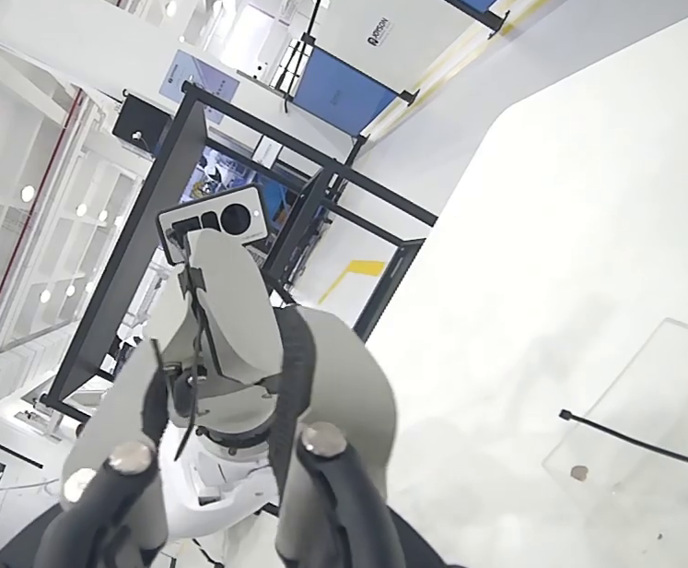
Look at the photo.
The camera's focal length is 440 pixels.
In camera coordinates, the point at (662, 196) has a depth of 0.353m.
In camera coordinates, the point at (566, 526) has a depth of 0.274m.
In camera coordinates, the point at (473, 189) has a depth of 0.631m.
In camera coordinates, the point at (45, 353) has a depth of 4.706m.
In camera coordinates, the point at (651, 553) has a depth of 0.230m.
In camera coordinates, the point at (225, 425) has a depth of 0.223m.
